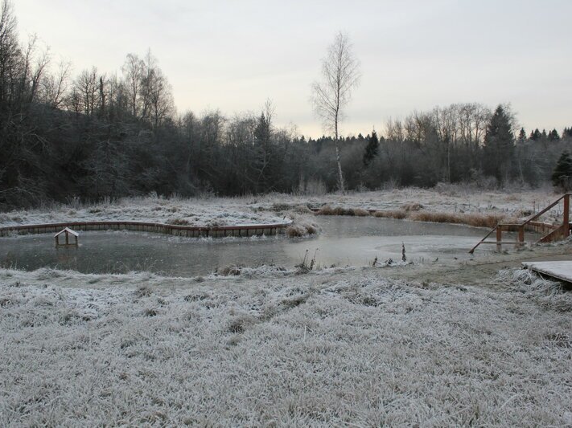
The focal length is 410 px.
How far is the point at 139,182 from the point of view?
24619 mm

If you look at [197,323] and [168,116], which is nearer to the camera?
[197,323]

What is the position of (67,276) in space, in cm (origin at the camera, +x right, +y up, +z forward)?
(-307, -88, 574)

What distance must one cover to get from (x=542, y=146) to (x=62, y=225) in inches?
1616

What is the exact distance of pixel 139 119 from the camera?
2688 centimetres

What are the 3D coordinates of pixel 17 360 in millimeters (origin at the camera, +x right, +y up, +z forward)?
(-1874, -1026, 2848)

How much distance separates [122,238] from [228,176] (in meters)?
18.8

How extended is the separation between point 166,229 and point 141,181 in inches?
532

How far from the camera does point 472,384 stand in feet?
8.24

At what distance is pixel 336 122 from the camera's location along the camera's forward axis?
2604 cm

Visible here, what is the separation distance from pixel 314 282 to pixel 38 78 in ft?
68.0

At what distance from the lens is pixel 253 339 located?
3.21m

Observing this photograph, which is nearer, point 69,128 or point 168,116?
point 69,128

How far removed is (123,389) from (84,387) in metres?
0.25

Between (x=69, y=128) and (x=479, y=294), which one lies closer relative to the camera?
(x=479, y=294)

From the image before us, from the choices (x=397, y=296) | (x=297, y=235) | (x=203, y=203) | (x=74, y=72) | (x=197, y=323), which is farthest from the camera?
(x=74, y=72)

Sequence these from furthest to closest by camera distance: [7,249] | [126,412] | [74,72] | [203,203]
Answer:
[74,72] → [203,203] → [7,249] → [126,412]

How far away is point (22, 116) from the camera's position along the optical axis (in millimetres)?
18412

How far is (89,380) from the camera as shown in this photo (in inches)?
101

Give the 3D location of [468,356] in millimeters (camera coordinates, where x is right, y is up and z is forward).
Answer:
(1262, -985, 2892)

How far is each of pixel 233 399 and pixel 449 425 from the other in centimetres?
116

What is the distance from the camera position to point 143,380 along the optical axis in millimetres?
2597

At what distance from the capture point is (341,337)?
10.7ft
